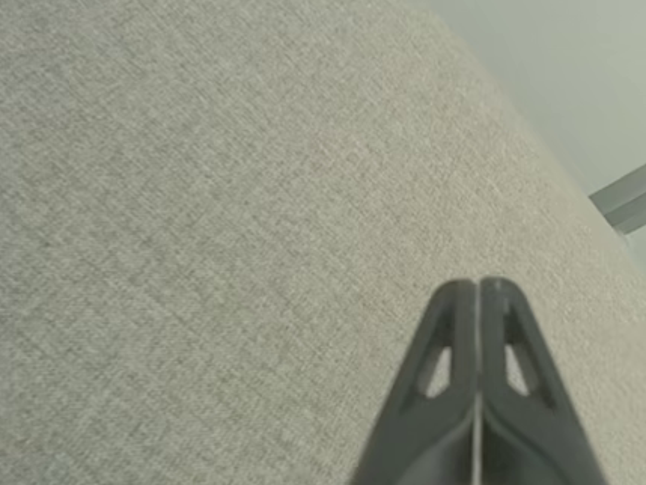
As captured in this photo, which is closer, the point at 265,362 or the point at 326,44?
the point at 265,362

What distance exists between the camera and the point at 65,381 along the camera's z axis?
0.545 ft

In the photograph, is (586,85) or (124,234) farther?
(586,85)

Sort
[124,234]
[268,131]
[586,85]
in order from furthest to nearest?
1. [586,85]
2. [268,131]
3. [124,234]

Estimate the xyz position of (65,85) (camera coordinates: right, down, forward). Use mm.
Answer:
(-64, -40, 202)

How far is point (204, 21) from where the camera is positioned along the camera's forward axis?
0.815 ft

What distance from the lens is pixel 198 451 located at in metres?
0.18

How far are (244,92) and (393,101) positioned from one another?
0.08m

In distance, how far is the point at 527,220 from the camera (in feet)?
1.09

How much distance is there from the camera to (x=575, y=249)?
354mm

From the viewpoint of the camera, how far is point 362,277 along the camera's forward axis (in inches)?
9.43

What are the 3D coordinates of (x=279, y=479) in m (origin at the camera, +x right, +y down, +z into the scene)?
(-0.010, 0.059, 0.186)

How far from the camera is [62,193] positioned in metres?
0.19

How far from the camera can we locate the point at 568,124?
71.0 cm

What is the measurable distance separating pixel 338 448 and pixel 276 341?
0.03 m

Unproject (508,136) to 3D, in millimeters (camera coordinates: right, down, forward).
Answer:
(93, -54, 365)

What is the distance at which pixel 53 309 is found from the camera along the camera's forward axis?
0.17 m

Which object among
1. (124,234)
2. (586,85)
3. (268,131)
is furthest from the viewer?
(586,85)

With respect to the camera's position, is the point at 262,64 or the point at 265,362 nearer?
the point at 265,362

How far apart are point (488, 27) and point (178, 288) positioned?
22.26 inches

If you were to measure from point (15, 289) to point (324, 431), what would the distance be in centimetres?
8.4

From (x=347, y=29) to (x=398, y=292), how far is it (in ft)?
0.39

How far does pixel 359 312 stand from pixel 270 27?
0.11m
